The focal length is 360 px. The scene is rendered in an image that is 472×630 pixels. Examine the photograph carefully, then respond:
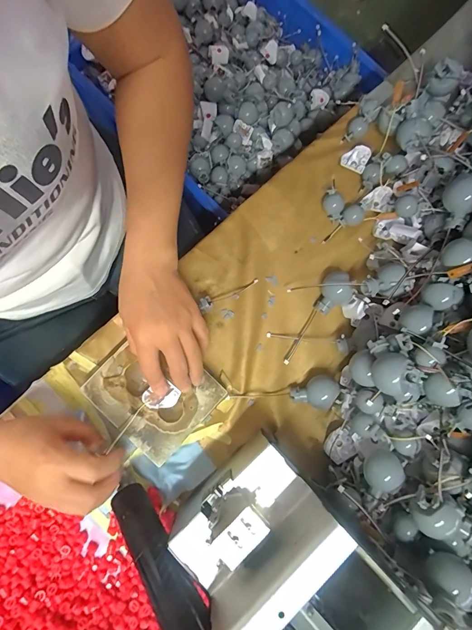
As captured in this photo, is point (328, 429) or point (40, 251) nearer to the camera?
point (40, 251)

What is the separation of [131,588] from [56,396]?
0.208 meters

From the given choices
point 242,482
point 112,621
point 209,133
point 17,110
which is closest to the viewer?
point 17,110

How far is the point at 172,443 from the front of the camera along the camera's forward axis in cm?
36.6

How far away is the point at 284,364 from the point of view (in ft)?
1.338

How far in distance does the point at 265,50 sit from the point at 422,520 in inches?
30.34

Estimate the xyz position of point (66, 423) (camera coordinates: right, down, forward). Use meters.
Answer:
(-0.158, 0.101, 0.335)

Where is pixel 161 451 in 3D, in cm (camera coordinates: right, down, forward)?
(-7.6, 13.8, 36.4)

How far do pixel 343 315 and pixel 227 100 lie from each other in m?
0.445

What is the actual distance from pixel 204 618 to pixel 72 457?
0.539ft

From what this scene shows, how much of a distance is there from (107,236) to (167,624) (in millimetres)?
391

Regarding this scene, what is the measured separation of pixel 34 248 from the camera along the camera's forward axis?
0.323 meters

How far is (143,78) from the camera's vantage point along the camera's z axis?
0.987 feet

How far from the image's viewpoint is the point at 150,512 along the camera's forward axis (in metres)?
0.338

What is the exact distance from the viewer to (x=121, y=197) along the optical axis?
460 mm

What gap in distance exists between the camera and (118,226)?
45.7 cm

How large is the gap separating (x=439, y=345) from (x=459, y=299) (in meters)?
0.061

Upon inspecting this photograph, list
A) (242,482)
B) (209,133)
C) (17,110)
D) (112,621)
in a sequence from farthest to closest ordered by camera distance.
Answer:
1. (209,133)
2. (112,621)
3. (242,482)
4. (17,110)

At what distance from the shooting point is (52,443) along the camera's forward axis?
0.308 m

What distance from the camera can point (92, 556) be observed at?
0.365m

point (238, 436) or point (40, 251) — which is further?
point (238, 436)

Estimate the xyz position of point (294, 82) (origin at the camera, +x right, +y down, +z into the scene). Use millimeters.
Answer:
(110, -442, 679)

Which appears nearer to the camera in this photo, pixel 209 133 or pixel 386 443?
pixel 386 443
